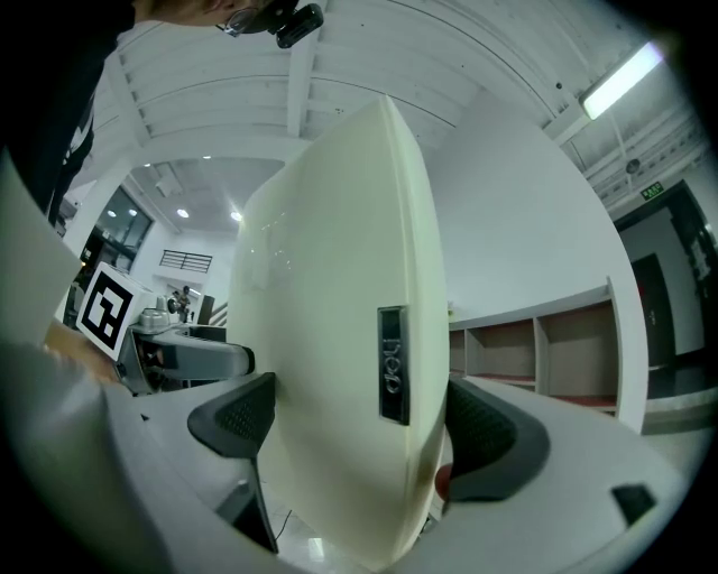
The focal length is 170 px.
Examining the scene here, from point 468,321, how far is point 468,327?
0.16 meters

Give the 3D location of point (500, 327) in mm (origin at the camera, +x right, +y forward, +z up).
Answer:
(630, 618, -184)

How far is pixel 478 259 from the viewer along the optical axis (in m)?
0.82

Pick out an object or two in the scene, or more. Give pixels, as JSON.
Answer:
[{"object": "cushion", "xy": [347, 349]}]

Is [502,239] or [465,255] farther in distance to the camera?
[465,255]

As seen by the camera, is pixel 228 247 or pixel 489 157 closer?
pixel 489 157

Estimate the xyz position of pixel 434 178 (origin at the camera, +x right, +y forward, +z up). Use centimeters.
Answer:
(69.4, 134.0, 100.3)

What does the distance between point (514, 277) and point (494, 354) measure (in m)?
0.36

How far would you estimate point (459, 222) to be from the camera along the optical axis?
1000 mm

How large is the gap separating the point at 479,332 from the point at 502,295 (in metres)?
0.20

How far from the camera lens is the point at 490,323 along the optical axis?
22.51 inches

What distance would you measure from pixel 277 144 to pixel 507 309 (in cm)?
203.3

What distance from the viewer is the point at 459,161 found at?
40.23 inches

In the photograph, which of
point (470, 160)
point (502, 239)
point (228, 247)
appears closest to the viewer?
point (502, 239)

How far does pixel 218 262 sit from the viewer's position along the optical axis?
2492mm

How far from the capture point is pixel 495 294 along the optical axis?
68.3 cm

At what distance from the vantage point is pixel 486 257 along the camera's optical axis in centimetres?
76.5

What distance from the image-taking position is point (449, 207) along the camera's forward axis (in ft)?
3.65
